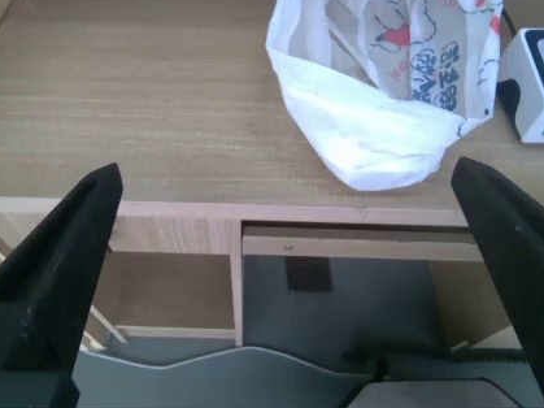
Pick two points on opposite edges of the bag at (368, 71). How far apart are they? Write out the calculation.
Actual span ≈ 21.2 cm
Opposite edges: (275, 71), (496, 71)
Span in the image = 496 − 275 = 221 px
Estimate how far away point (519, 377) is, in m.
0.998
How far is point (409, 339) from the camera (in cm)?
102.9
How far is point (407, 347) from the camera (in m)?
1.018
